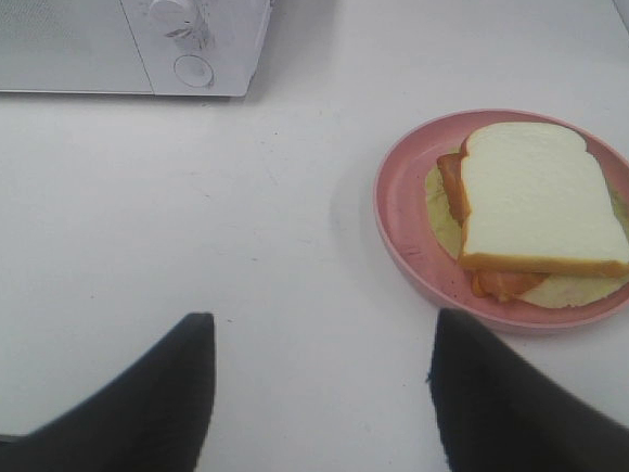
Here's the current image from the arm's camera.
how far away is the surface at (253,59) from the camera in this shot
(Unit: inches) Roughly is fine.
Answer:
approx. 21 in
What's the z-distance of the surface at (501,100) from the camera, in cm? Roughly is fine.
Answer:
approx. 53 cm
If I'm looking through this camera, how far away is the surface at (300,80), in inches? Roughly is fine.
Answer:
approx. 22 in
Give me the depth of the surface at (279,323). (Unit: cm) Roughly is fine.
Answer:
approx. 39 cm
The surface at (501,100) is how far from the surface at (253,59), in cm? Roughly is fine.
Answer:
approx. 25 cm
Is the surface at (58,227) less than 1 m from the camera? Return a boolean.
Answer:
true
